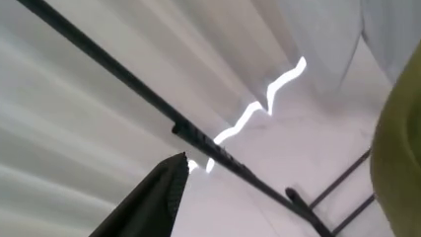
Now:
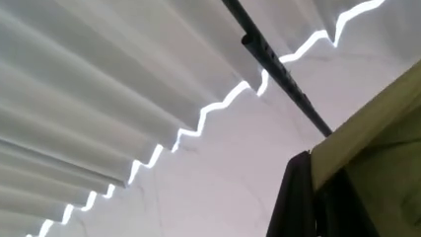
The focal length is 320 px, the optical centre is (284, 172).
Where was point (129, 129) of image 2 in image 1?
[80, 231]
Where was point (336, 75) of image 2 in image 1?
[276, 139]
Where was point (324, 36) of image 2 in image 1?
[259, 107]
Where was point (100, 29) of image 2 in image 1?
[38, 139]
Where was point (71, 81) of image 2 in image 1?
[11, 195]
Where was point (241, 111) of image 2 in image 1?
[193, 189]
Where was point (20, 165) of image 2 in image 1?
out of view
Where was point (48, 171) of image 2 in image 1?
out of view
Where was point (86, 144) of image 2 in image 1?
out of view
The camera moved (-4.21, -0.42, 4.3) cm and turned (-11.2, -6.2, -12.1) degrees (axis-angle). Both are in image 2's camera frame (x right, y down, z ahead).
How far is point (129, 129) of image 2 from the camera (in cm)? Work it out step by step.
Same point in image 1: (80, 231)
Lens distortion: small
Corrected for the turn = (80, 231) rotated by (11.2, 6.2, 12.1) degrees = (125, 129)
Parallax in x = 125 − 129 = -4 px, too small to triangulate
Depth ≈ 147.4 cm
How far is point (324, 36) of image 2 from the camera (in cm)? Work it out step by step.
Same point in image 1: (259, 107)
Lens distortion: small
Corrected for the turn = (259, 107) rotated by (11.2, 6.2, 12.1) degrees = (315, 38)
Parallax in x = 315 − 324 = -9 px, too small to triangulate
Depth ≈ 141.0 cm
